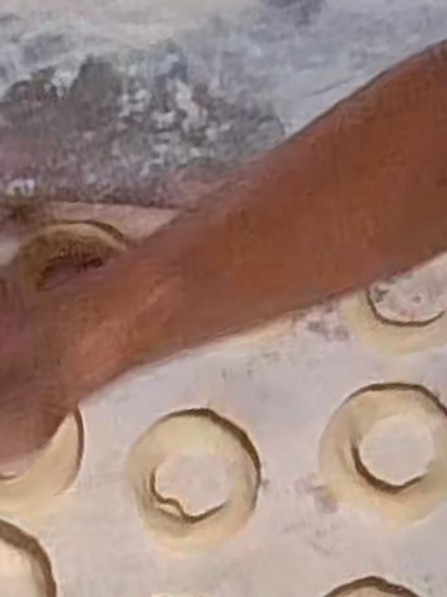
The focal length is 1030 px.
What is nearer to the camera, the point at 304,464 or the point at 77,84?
the point at 304,464

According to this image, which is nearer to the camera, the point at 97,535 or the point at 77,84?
the point at 97,535

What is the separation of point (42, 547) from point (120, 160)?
22.3 centimetres

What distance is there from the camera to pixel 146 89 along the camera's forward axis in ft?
1.942

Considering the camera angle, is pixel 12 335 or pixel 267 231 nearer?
pixel 12 335

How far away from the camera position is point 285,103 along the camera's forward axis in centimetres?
58.6

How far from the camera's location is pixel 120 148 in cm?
57.1

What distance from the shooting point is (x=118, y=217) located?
542 mm

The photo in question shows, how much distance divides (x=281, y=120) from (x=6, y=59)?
0.165 metres

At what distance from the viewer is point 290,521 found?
0.448 m

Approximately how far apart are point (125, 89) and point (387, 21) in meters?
0.158

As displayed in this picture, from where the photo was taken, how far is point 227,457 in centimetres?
46.3

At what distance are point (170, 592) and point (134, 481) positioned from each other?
5.3 cm

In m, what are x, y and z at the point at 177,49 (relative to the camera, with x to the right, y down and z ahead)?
(-0.026, -0.142, 0.607)

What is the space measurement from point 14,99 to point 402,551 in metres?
0.334

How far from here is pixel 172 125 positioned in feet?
1.900

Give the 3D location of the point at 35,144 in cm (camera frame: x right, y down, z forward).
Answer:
(-10.3, -8.4, 57.6)

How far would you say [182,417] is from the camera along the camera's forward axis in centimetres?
47.2

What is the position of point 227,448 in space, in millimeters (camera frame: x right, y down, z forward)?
(2, 68, 465)

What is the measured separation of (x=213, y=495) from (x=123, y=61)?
0.274m

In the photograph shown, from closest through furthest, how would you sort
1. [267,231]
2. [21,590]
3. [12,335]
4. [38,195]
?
1. [12,335]
2. [267,231]
3. [21,590]
4. [38,195]

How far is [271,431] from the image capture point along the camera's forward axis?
1.546 feet

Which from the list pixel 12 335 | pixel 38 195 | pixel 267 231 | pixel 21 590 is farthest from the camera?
pixel 38 195
